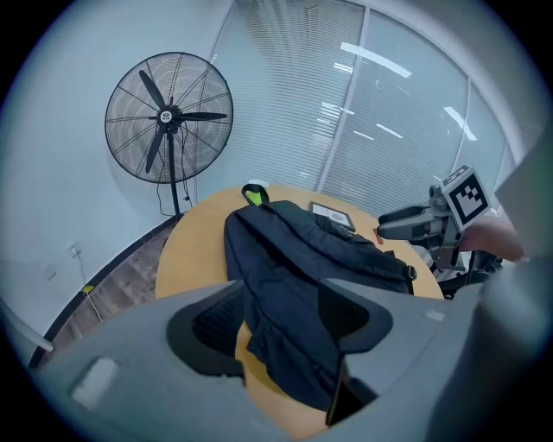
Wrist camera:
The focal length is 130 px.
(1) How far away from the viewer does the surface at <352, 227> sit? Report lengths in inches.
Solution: 19.5
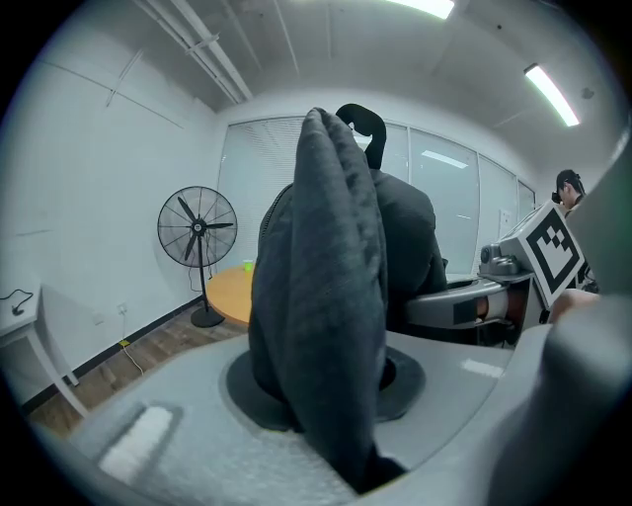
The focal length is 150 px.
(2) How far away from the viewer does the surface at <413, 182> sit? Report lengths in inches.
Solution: 53.3
